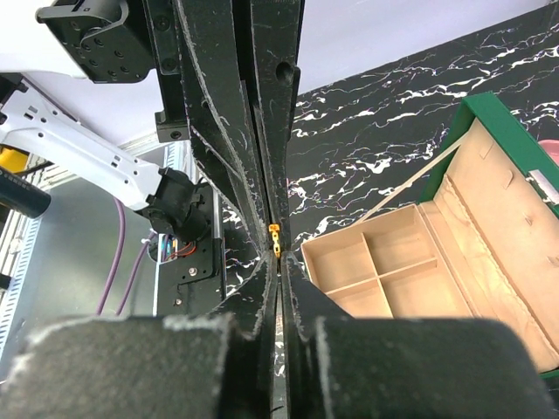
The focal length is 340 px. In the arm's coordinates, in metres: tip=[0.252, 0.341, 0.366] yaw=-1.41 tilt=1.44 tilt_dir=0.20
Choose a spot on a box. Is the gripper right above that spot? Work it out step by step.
Box: at (470, 250)
Going straight down, the gripper lands at: (364, 368)
Error right in the image: about 0.141 m
Error up in the image: about 0.105 m
Image right, in the arm's axes = (cos(yaw), sin(yaw)) = (cos(-1.41), sin(-1.41)) = (0.160, -0.987)
Image up, in the arm's axes = (-sin(yaw), cos(yaw)) = (0.987, 0.160)
Move = error right * image right + error up * image up = 0.141 * (0.160, -0.987) + 0.105 * (0.987, 0.160) = (0.126, -0.122) m
Target = tip + move = (0.252, 0.341) + (0.126, -0.122) = (0.378, 0.219) m
Distance to move = sqrt(0.126^2 + (-0.122)^2) = 0.175 m
Lined up (within 0.02 m)? 0.175 >= 0.02, so no
